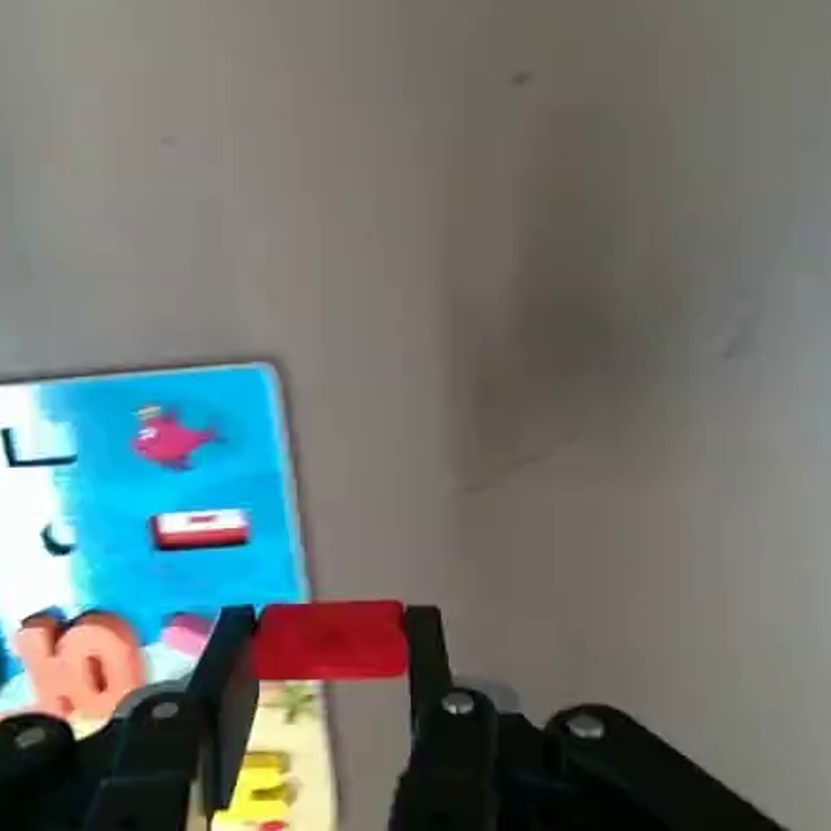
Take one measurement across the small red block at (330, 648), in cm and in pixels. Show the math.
True size ≈ 1.5 cm
Edge pixels: (329, 602), (332, 678)
Apparent size = √((332 - 329)² + (678 - 602)²) = 76 px
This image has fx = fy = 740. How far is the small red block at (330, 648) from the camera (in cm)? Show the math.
Depth = focal length × true size / apparent size = 740 × 1.5 / 76 = 14.6 cm
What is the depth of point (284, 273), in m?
0.221
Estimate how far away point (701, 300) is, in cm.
21.5
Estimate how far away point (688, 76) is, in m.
0.200
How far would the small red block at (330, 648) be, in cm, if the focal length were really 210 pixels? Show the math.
Depth = focal length × true size / apparent size = 210 × 1.5 / 76 = 4.1 cm
